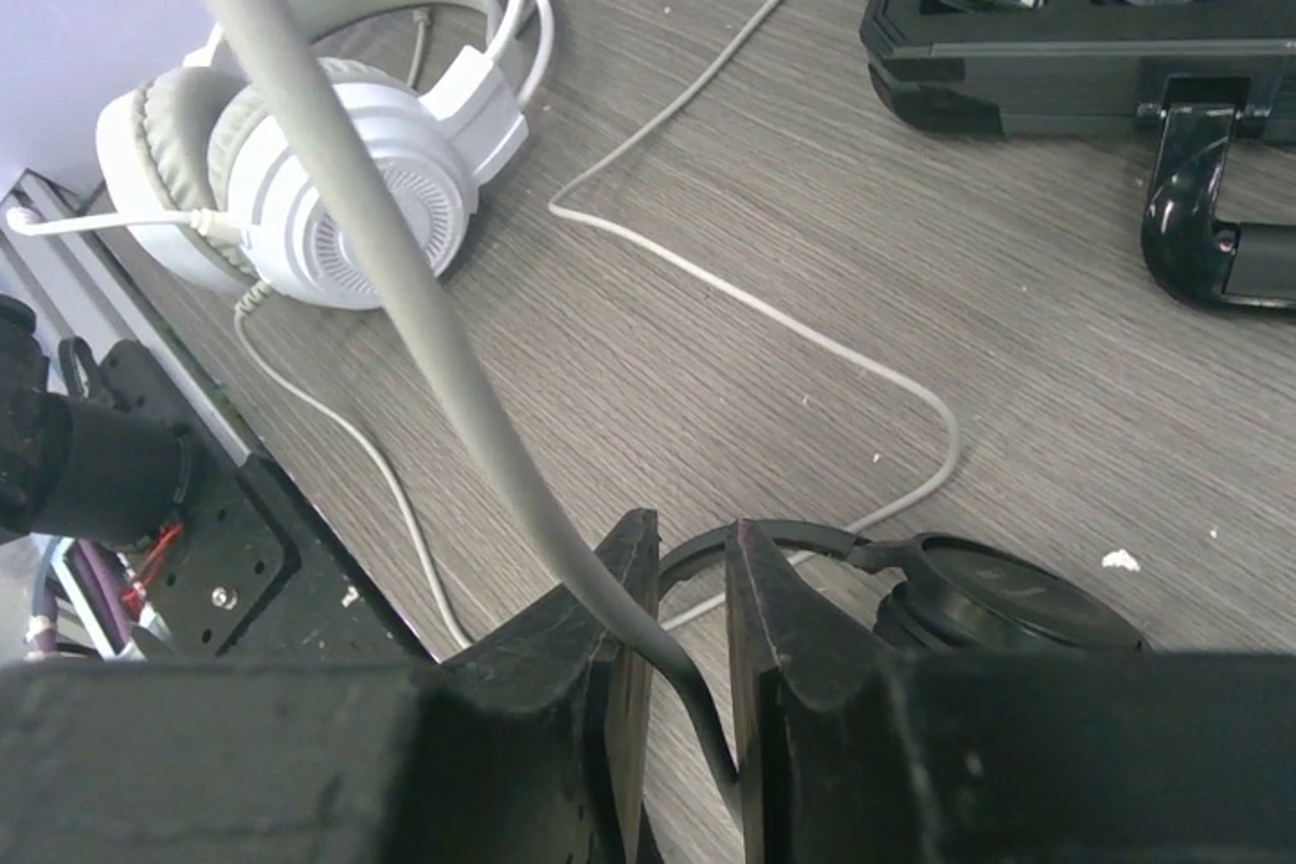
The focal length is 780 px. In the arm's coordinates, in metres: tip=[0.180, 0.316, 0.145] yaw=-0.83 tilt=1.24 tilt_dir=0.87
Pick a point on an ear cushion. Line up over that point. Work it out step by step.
Ear cushion: pixel (222, 148)
Spot straight below the gripper: (832, 613)
Offset right in the picture ≈ -0.199 m
Offset up in the picture ≈ 0.170 m
Picture right, in the arm's axes = (cos(yaw), sin(yaw)) = (cos(-0.83), sin(-0.83)) = (0.675, -0.738)
Picture up, in the arm's axes = (-sin(yaw), cos(yaw)) = (0.738, 0.675)
Move = offset right · picture right + offset up · picture up = -0.199 · (0.675, -0.738) + 0.170 · (0.738, 0.675) = (-0.009, 0.262) m
Goal = tip + move = (0.180, 0.316) + (-0.009, 0.262) = (0.171, 0.578) m
Length of the move = √((-0.009)² + 0.262²) = 0.262 m
Lined up already (within 0.02 m)? 0.262 ≥ 0.02, so no
